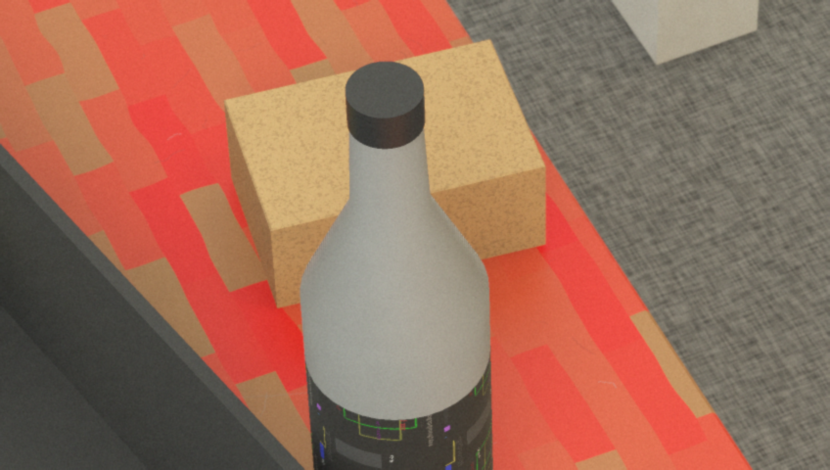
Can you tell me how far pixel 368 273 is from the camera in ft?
4.658

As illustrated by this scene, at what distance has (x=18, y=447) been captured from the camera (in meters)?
1.644

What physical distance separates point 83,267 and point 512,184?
0.726 ft

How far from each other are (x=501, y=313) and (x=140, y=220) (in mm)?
183

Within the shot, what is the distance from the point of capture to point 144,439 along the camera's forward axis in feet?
5.305

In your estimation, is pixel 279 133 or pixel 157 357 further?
pixel 279 133

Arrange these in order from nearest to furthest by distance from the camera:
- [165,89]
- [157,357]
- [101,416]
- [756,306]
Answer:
[157,357] < [101,416] < [165,89] < [756,306]

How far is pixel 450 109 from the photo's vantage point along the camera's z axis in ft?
5.597

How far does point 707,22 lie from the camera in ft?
9.797

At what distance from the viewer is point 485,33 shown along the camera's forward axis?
303.2cm

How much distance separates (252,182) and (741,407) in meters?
1.132

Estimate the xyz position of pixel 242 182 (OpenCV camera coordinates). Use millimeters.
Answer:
(-81, -25, 1718)

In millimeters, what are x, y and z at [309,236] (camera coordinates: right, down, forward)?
(-48, 1, 1669)

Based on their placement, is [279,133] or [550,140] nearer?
[279,133]

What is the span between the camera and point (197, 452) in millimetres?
1565

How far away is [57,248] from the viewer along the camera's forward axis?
62.62 inches

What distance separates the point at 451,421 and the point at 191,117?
1.184ft
